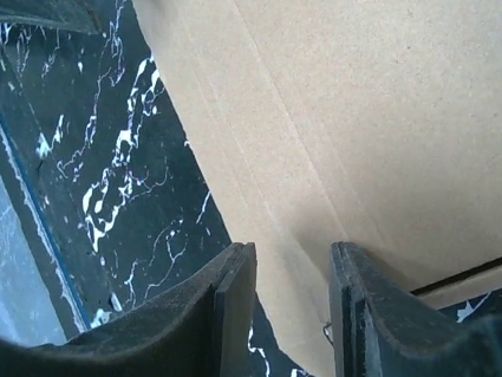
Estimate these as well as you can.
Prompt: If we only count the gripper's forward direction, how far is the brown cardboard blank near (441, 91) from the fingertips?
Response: 0.016 meters

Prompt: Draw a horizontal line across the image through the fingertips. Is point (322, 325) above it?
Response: No

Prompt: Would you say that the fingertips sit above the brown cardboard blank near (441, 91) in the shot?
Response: No

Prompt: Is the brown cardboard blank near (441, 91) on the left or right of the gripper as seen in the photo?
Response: Right

